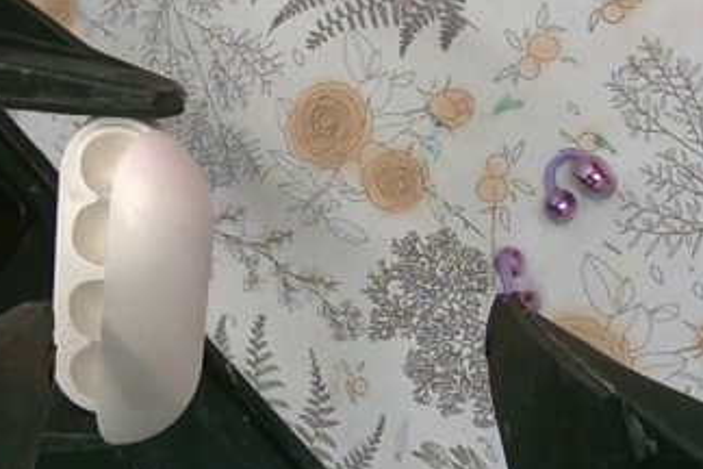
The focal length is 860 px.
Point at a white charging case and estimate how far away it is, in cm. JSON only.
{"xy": [135, 218], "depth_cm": 16.7}
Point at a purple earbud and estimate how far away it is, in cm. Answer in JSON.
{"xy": [593, 174], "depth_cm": 32.1}
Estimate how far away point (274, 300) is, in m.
0.393
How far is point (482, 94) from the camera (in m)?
0.356
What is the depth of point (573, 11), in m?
0.342
